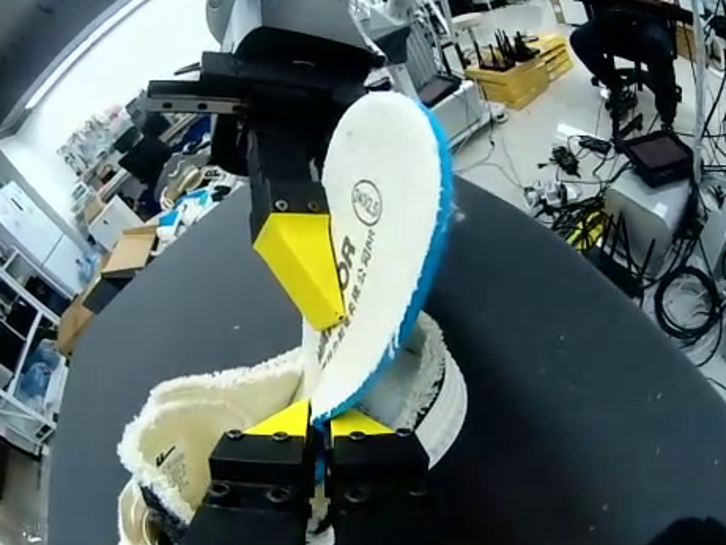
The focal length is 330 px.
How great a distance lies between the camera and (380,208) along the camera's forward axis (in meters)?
0.086

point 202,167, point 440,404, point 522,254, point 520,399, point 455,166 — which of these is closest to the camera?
point 440,404

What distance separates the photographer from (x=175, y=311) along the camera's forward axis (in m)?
0.361

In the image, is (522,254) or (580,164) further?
(580,164)

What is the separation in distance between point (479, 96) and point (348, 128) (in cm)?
180.3

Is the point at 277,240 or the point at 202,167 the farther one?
the point at 202,167

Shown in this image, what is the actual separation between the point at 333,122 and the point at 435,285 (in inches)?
5.19

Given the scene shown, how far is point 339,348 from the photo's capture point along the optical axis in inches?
4.05

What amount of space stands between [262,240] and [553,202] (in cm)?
133.8

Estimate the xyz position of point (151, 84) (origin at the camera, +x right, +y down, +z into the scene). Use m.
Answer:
(-0.078, -0.074, 0.094)

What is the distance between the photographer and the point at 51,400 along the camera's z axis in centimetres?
164.2

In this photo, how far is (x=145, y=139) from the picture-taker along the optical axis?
8.148 feet

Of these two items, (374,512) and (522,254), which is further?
(522,254)

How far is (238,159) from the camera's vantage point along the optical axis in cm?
16.4

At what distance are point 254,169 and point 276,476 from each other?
0.328ft

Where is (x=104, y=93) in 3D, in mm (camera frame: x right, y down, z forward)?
(-3248, -2399, 2877)

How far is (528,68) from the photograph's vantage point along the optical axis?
1598mm

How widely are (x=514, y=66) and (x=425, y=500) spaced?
220.1 centimetres

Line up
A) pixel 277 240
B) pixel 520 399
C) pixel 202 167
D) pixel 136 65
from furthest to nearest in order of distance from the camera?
pixel 136 65
pixel 202 167
pixel 520 399
pixel 277 240

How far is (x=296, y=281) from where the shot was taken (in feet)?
0.347

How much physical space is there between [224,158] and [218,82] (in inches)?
2.54

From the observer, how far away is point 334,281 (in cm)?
10.4

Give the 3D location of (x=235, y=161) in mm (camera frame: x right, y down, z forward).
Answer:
(-68, -62, 165)
